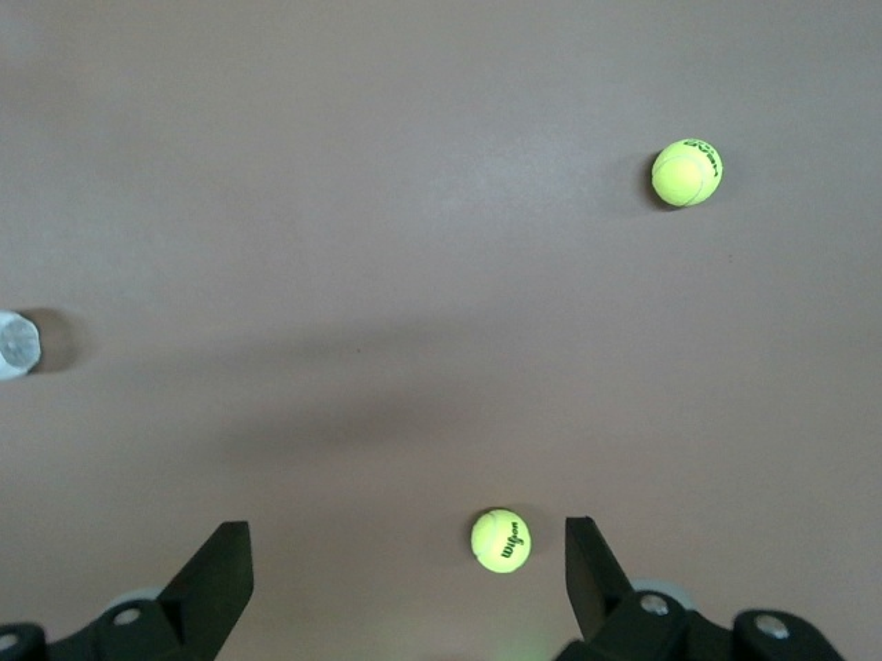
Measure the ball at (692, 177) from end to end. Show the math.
Real size ≈ 6.4 cm
Endpoints: (664, 150), (709, 194)
Size in the image = √((709 − 664)² + (194 − 150)²) = 63 px
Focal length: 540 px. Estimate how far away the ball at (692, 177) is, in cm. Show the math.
Distance from the camera = focal length × real size / size in the image = 540 × 6.4 / 63 = 54.9 cm
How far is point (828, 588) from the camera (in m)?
0.661
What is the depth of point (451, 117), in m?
0.572
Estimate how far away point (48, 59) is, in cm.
56.6
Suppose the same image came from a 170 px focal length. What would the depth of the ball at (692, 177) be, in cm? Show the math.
Distance from the camera = focal length × real size / size in the image = 170 × 6.4 / 63 = 17.3 cm
